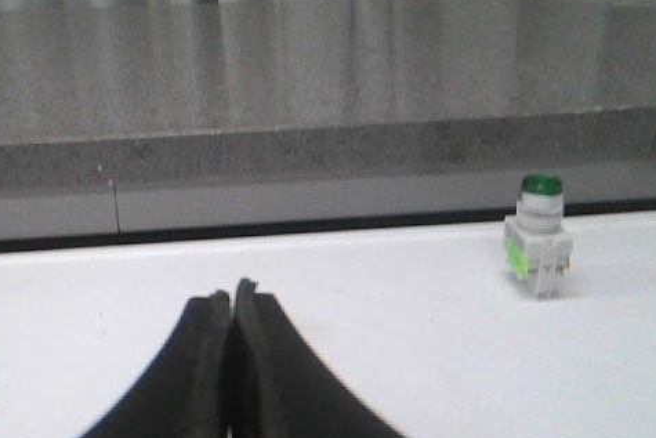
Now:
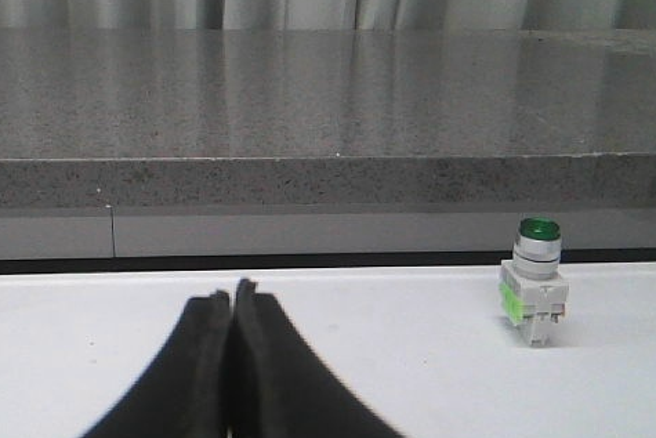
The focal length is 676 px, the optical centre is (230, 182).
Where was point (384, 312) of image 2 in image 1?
[389, 275]
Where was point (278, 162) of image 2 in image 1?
[277, 130]
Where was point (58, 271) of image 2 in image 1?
[65, 250]
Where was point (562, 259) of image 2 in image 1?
[566, 212]
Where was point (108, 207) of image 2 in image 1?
[110, 184]
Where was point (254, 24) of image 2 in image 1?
out of view
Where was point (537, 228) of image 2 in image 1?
[540, 184]
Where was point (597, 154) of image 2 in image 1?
[598, 109]
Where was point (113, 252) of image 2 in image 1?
[118, 227]
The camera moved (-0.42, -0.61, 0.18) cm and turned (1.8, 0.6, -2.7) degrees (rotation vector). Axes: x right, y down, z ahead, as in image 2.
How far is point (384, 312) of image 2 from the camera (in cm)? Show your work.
Same point in image 1: (389, 275)
Lens distortion: small
Without the rotation = (389, 275) rotated by (-1.8, -0.6, 2.7) degrees = (377, 304)
Parallax in y = 304 - 312 = -8 px, too small to triangulate
Estimated depth ≈ 48.6 cm
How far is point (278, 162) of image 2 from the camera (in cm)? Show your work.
Same point in image 1: (277, 130)
Lens distortion: small
Without the rotation = (277, 130) rotated by (-1.8, -0.6, 2.7) degrees = (272, 153)
Parallax in y = 153 - 162 = -9 px, too small to triangulate
Estimated depth ≈ 50.7 cm
